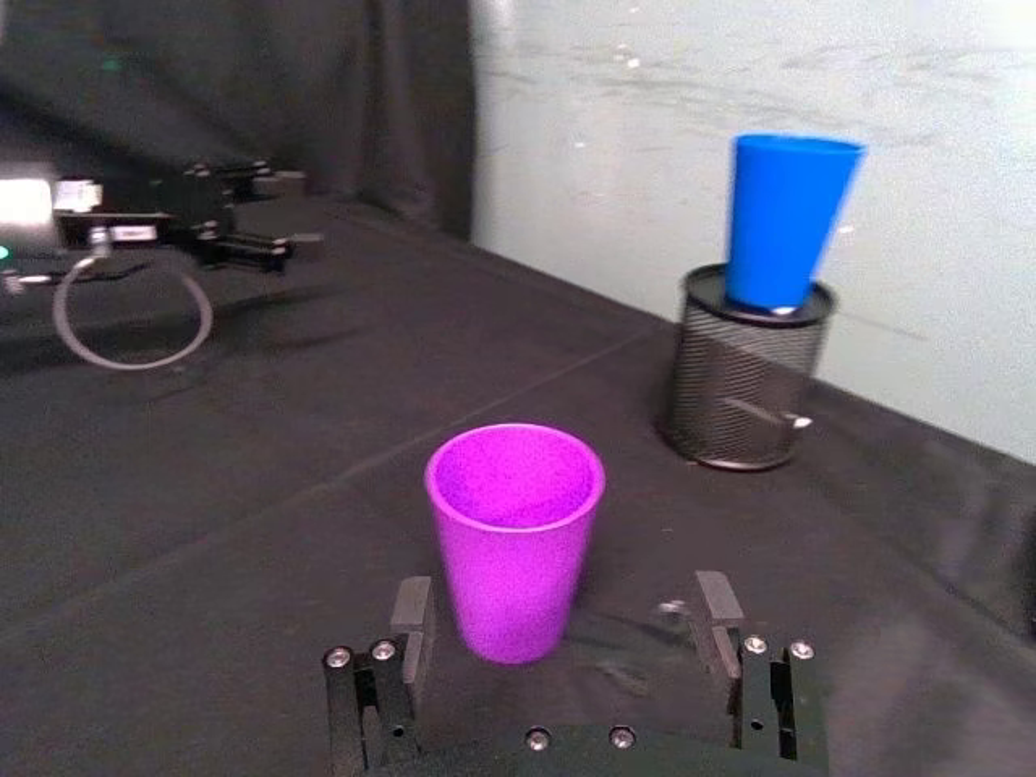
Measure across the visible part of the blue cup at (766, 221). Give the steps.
Actual size: about 4.9 cm
Opposite edges: (730, 219), (832, 225)
Size in the image = sqrt((832 - 730)^2 + (225 - 219)^2) = 102 px
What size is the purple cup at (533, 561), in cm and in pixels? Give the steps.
Actual size: about 9.3 cm
Opposite edges: (502, 424), (553, 647)
Size in the image = sqrt((553 - 502)^2 + (647 - 424)^2) = 229 px
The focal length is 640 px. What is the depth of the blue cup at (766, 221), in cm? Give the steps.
Depth = focal length * actual size / size in the image = 640 * 4.9 / 102 = 30.7 cm
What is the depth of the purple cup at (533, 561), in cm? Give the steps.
Depth = focal length * actual size / size in the image = 640 * 9.3 / 229 = 26.0 cm
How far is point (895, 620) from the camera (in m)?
0.282
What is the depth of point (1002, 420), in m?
0.617
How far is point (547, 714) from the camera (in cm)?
24.0
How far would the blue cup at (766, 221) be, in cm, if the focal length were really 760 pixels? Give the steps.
Depth = focal length * actual size / size in the image = 760 * 4.9 / 102 = 36.5 cm
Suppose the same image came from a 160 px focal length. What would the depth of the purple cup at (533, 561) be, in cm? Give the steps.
Depth = focal length * actual size / size in the image = 160 * 9.3 / 229 = 6.5 cm
